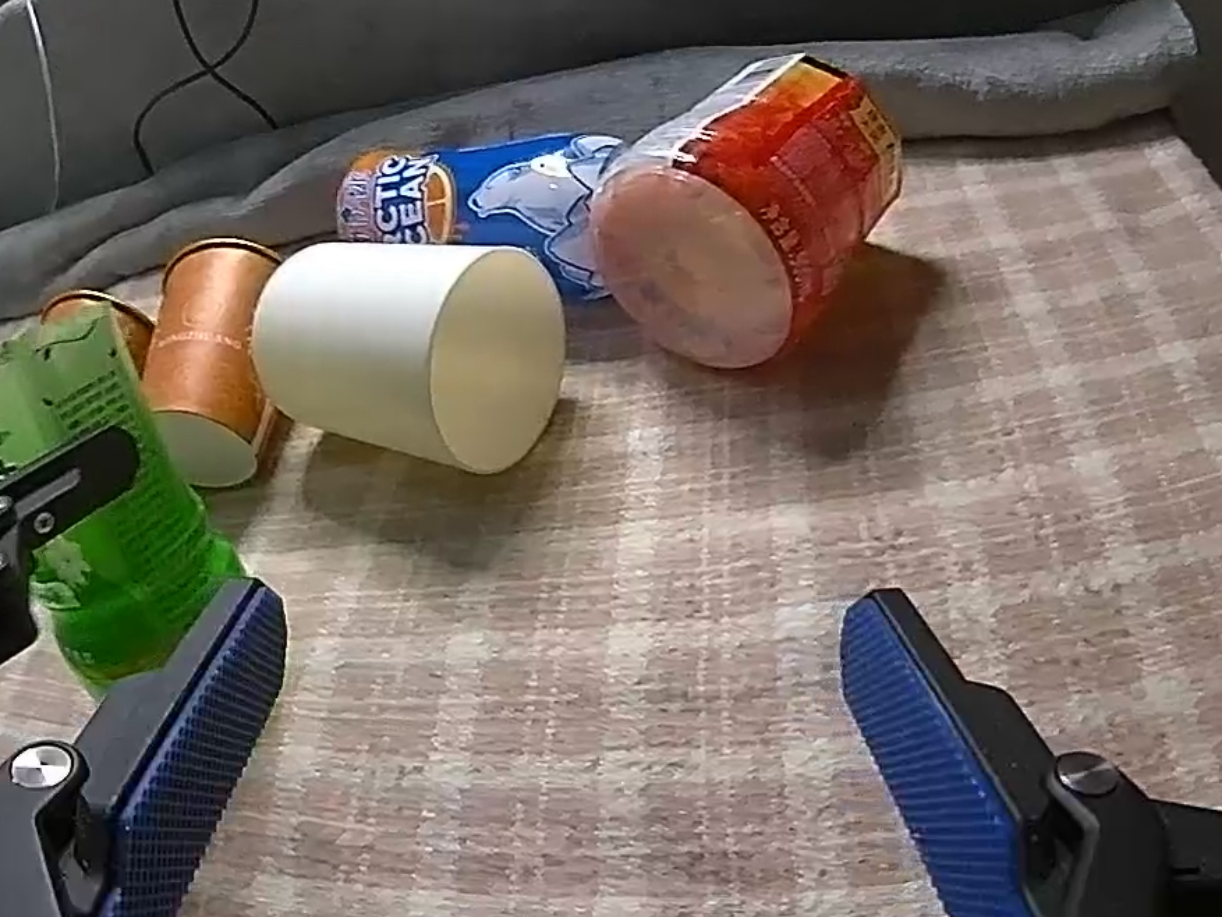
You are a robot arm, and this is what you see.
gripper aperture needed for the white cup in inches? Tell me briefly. It's about 2.5 in across.
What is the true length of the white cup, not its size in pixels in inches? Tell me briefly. Roughly 4.3 in at its longest.
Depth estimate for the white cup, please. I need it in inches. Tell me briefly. 9.8 in from the camera.
